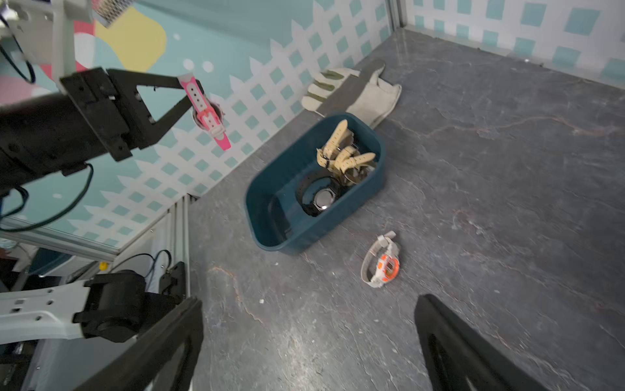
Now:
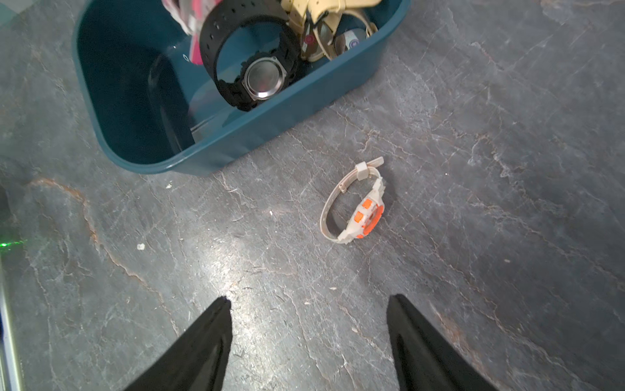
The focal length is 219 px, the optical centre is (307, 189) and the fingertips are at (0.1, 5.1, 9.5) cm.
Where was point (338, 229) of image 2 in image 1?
[371, 276]
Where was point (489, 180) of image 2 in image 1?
[469, 236]
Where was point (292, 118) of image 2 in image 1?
[340, 217]
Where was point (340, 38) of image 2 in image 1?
[362, 172]
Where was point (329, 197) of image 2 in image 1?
[365, 259]
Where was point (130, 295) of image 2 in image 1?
[255, 332]
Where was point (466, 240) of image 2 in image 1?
[463, 279]
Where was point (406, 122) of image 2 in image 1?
[407, 209]
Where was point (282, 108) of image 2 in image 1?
[334, 212]
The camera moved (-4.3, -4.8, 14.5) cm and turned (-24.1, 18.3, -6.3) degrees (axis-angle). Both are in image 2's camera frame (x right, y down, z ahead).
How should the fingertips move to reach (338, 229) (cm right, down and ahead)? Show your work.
Same point in image 1: (371, 276)
Lens distortion: small, but non-square pixels can throw off triangulation
Estimated depth ≈ 18.7 cm
Right of the camera ≈ 2.6 cm
Down from the camera ≈ 3.2 cm
Offset = (right, down, depth) - fingertips = (2.6, 3.2, 18.7) - (0.1, 5.1, 9.5) = (2.5, -1.9, 9.2) cm
Would the fingertips close on that exact spot? no
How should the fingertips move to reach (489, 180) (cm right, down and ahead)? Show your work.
Same point in image 1: (469, 236)
Lens distortion: small
Without the rotation = (469, 236) rotated by (24.1, -18.3, 6.3) degrees = (377, 153)
Parallax in x = 377 - 489 = -112 px
Pixels from centre = 377 - 307 = 70 px
Depth = (focal length * move right - pixels from centre * move ahead) / parallax = (219 * (-4.3) - 70 * 14.5) / (-112) = (-941.7 - 1015) / (-112) = -1956.7 / (-112) = 17.5 cm
Right of the camera = (x - centre x) * depth / focal length = (489 - 307) * 17.5 / 219 = 14.5 cm
Down from the camera = (y - centre y) * depth / focal length = (180 - 189) * 17.5 / 219 = -0.7 cm
Offset = (right, down, depth) - fingertips = (14.5, -0.7, 17.5) - (0.1, 5.1, 9.5) = (14.4, -5.8, 8.0) cm
Would the fingertips close on that exact spot? no
